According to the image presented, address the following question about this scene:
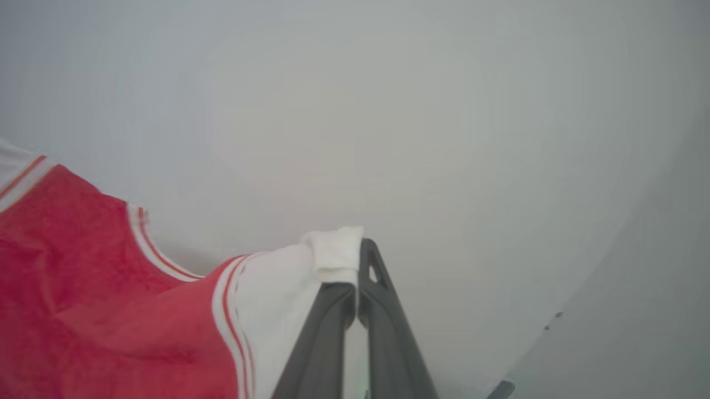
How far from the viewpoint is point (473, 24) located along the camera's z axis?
258 millimetres

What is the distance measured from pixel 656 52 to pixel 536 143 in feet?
0.38

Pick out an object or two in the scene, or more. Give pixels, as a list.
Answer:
- red cloth (99,311)

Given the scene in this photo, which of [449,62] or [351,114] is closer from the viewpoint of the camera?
[449,62]

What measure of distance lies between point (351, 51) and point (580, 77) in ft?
0.75

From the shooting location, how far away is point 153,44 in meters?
0.36

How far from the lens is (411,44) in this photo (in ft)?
0.92

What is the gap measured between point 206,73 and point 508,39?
0.36 metres

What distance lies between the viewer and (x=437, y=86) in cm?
29.0

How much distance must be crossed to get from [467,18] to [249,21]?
0.24 meters

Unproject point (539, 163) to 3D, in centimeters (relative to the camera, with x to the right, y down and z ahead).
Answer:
(20.3, -6.3, 30.0)

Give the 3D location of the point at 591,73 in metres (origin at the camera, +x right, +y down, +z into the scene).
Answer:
(0.218, -0.137, 0.246)

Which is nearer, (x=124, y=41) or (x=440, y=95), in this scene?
(x=440, y=95)

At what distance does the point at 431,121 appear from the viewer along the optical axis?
312mm

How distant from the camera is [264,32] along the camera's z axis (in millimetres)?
316

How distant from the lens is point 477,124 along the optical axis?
0.30 m

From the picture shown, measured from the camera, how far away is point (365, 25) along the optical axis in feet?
0.93
